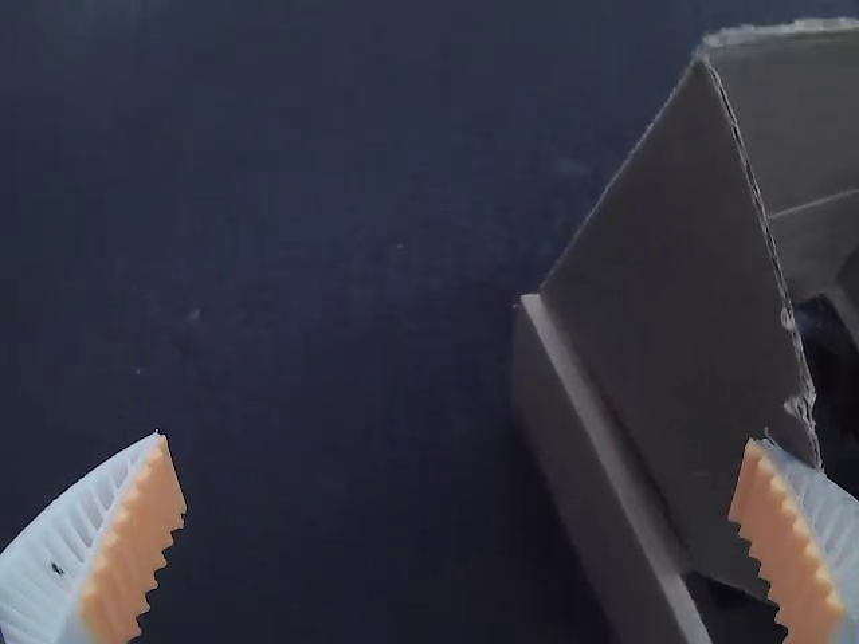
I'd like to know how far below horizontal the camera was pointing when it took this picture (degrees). 61°
